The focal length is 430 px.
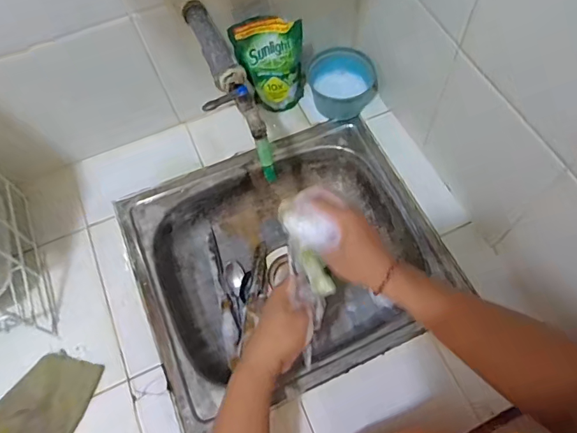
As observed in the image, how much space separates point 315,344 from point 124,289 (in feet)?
0.987

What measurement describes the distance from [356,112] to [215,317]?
1.410ft

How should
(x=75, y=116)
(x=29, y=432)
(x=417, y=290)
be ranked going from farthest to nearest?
(x=75, y=116) → (x=29, y=432) → (x=417, y=290)

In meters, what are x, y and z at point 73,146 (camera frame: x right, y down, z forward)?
(-0.309, -0.100, 0.663)

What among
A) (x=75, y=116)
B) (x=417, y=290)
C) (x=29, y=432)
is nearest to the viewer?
(x=417, y=290)

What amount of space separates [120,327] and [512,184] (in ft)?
1.942

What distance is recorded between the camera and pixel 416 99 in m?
0.672

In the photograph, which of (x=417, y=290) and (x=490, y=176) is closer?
(x=417, y=290)

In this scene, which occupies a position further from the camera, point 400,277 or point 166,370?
point 166,370

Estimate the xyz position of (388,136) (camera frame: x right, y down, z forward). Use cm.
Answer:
(17.5, -13.7, 73.8)

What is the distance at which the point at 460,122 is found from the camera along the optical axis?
61.9 cm

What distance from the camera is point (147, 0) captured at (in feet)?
1.864

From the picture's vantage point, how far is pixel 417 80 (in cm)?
65.1

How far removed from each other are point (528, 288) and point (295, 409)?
1.196 ft

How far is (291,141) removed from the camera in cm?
75.5

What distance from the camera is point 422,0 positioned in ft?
1.817

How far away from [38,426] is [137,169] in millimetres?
376

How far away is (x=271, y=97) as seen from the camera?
2.437ft

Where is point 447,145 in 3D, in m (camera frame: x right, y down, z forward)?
(0.247, -0.109, 0.653)

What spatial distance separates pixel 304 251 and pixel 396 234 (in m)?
0.296

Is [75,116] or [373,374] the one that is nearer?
[373,374]

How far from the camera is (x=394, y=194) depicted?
701mm

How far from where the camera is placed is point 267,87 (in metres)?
0.727
